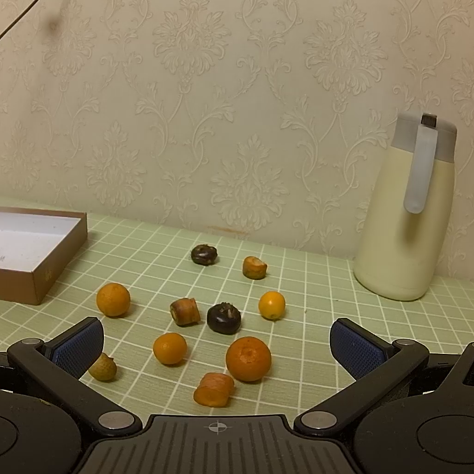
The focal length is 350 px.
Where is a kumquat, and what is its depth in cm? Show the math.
Location: (272, 305)
Opposite edges: (272, 290), (272, 320)
Span in pixels = 320 - 290 = 30 px
True span ≈ 3.6 cm
Depth = focal length * true span / span in pixels = 350 * 3.6 / 30 = 42.0 cm
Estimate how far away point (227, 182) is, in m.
0.617
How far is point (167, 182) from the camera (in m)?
0.643
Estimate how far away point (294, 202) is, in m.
0.603
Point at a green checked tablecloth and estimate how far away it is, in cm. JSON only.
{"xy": [449, 334], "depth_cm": 39.2}
